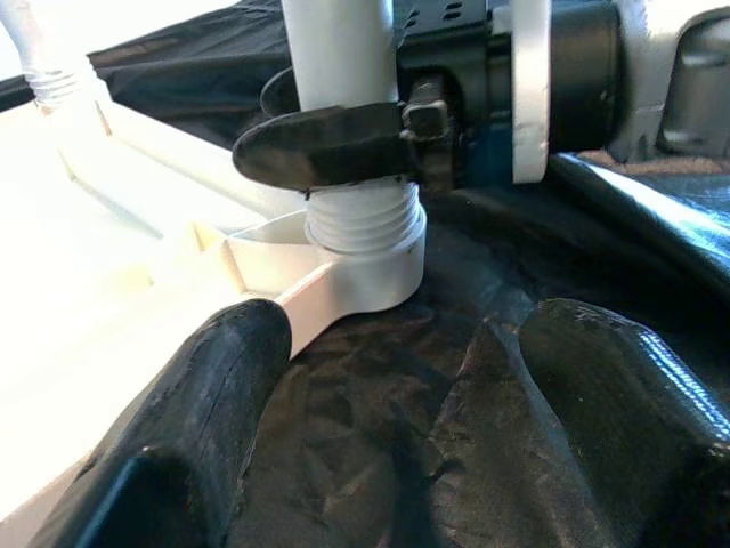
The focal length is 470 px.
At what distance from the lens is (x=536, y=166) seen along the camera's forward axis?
0.155m

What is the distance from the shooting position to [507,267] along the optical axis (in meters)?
0.228

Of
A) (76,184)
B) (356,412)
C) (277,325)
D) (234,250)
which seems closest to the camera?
(277,325)

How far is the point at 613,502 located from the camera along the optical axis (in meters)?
0.070

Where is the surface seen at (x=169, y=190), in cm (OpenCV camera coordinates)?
(-12.3, -5.4, 28.7)

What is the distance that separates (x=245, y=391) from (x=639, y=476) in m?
0.059

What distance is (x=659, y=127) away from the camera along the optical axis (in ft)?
0.456

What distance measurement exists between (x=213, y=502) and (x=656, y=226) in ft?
0.742

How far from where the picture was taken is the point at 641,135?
0.471 feet

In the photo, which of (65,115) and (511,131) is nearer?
(511,131)

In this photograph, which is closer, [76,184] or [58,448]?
[58,448]

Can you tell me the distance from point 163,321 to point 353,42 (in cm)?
13.1

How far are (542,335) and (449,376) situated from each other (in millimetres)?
99

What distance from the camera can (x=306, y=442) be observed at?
0.175m

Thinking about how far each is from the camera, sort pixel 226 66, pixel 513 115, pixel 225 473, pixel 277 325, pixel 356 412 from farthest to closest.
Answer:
pixel 226 66, pixel 356 412, pixel 513 115, pixel 277 325, pixel 225 473

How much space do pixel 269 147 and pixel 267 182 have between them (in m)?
0.015

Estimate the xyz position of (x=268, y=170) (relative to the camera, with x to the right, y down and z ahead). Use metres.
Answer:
(-0.036, -0.038, 0.167)

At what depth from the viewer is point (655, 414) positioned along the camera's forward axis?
0.063m

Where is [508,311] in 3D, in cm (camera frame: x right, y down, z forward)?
(6.2, 1.5, 20.8)

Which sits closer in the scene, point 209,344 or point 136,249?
point 209,344

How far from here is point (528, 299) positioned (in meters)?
0.212

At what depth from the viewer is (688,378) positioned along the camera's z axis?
0.065m

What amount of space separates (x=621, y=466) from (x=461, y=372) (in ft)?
0.397
